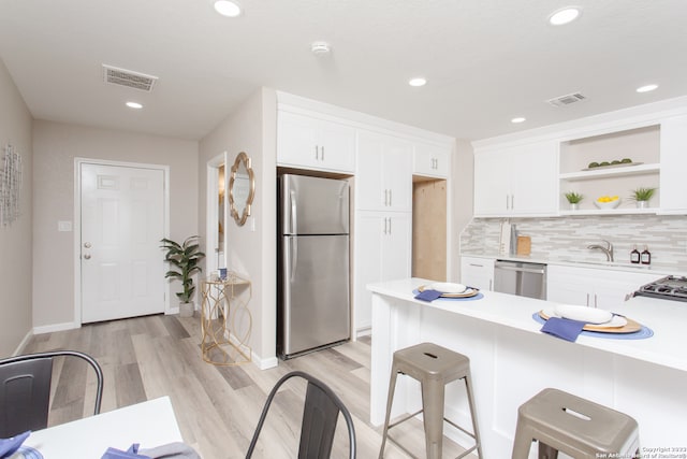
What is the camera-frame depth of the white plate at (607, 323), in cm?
122.9
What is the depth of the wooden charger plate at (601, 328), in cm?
116.0
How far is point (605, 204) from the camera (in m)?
3.547
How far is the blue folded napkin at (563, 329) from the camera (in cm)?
117.5
